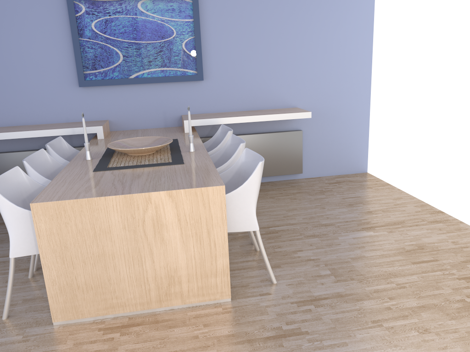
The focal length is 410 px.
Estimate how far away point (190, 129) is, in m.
3.057
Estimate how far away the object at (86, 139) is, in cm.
296.4
